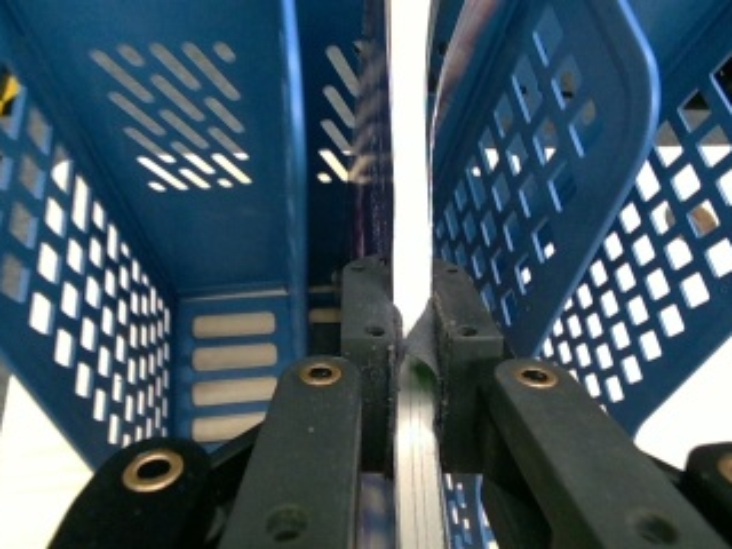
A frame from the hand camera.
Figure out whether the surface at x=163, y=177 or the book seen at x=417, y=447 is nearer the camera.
The book seen at x=417, y=447 is nearer.
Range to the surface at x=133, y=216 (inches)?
Around 10 inches.
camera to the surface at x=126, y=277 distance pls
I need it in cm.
The depth is 25 centimetres.
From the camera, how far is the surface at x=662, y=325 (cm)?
I'd estimate 23 centimetres.
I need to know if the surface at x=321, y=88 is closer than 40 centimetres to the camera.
yes
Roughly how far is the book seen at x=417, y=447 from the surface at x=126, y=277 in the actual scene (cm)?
Roughly 21 centimetres.
